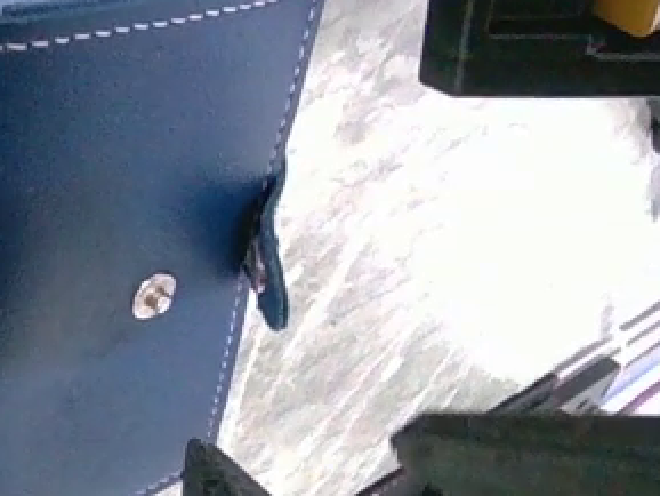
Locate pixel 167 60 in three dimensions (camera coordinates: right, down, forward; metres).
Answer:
(-0.021, -0.025, 0.131)

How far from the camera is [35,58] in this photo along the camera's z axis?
0.116 m

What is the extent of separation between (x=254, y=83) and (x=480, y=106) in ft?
0.527

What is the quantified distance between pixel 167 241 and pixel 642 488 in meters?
0.073

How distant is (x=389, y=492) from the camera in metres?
0.433

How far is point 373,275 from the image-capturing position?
0.993 ft

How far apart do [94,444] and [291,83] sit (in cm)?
6.9

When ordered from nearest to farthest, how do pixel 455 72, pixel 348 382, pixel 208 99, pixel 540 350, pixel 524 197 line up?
pixel 208 99
pixel 455 72
pixel 348 382
pixel 524 197
pixel 540 350

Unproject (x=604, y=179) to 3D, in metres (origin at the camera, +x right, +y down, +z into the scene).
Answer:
(0.103, -0.025, 0.430)

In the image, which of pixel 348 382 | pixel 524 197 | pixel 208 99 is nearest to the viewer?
pixel 208 99

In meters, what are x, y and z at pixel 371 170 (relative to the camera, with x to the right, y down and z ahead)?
(0.009, -0.019, 0.265)

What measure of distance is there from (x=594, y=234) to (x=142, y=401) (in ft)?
1.072

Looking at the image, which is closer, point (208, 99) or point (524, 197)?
point (208, 99)

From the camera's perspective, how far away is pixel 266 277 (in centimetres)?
17.1

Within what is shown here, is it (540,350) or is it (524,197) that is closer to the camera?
(524,197)

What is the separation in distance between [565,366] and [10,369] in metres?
0.456

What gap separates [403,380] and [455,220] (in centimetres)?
7.2

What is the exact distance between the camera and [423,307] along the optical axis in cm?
35.0

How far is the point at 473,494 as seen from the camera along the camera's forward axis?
154 millimetres

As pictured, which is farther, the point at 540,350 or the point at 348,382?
the point at 540,350

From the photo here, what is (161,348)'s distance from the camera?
16.6cm

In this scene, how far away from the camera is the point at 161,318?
0.531 feet

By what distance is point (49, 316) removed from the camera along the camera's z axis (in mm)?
140
